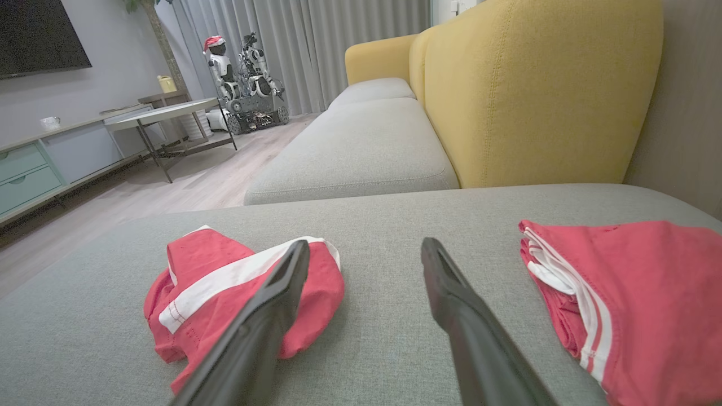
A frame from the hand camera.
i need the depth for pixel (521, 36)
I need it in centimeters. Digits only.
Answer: 44.6
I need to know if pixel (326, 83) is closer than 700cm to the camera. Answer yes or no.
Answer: yes
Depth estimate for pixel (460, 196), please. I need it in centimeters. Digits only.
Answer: 45.7
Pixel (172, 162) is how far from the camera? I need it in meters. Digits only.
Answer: 2.137
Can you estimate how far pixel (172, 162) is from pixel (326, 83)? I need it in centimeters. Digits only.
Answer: 224.2
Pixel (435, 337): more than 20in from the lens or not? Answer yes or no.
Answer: no
